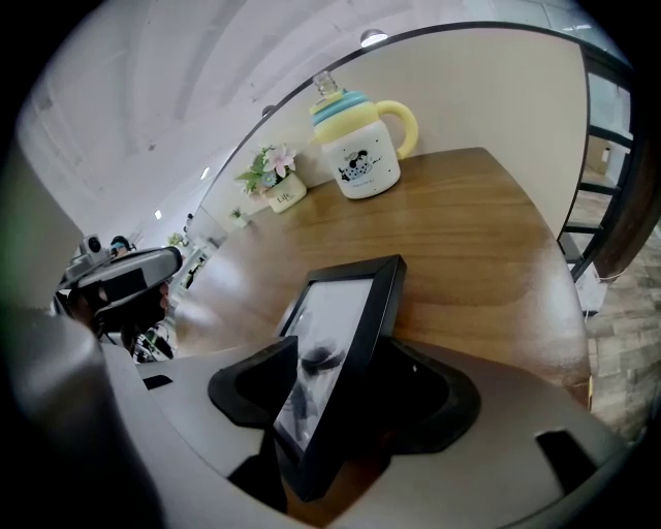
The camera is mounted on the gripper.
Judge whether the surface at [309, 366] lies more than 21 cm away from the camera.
no
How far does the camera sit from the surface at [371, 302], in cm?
9.6 cm
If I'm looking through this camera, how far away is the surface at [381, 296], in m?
0.094 m
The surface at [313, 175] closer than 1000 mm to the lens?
yes
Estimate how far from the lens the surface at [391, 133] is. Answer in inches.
10.6 in
